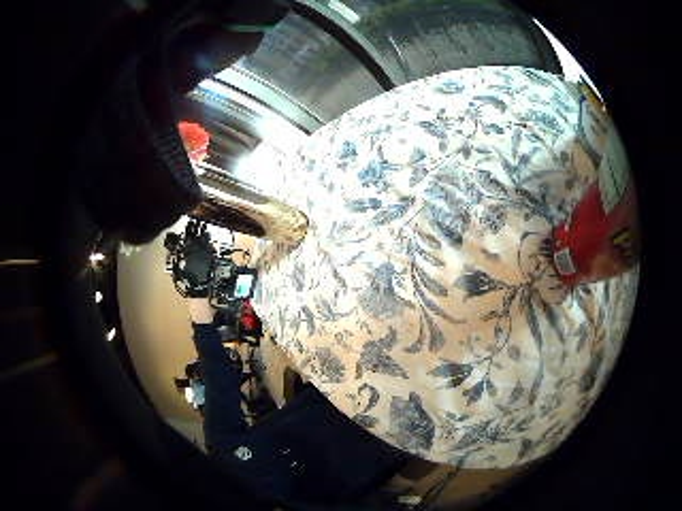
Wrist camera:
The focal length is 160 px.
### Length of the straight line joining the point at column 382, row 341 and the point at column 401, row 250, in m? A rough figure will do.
0.13 m

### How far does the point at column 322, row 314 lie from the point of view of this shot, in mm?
284 mm

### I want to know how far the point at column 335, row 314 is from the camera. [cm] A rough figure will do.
26 cm

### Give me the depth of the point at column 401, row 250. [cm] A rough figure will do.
22 cm

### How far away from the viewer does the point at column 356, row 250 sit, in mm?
276 mm

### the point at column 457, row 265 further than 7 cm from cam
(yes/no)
Yes

